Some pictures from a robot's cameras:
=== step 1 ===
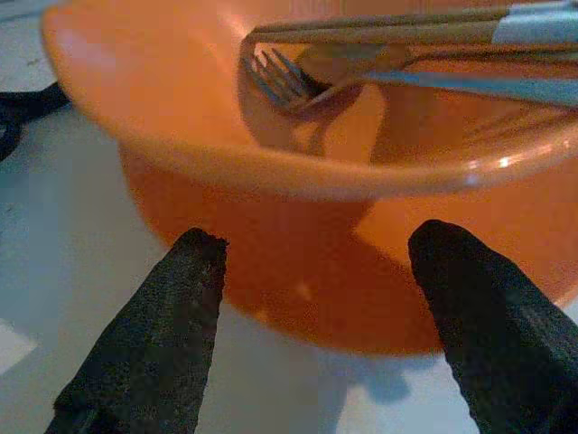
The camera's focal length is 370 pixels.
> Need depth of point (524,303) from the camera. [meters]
around 0.07 metres
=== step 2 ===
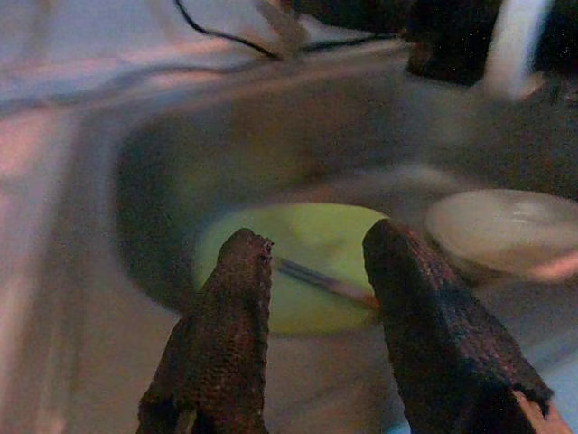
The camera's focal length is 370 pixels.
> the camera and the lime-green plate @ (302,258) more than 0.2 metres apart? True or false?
true
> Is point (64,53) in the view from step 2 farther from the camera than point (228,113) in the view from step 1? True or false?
true
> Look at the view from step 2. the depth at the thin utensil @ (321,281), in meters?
around 0.35 metres
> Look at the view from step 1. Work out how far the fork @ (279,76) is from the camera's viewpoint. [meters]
around 0.16 metres
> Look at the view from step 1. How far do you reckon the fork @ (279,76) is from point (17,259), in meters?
around 0.13 metres
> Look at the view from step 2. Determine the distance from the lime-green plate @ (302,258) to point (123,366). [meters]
around 0.27 metres
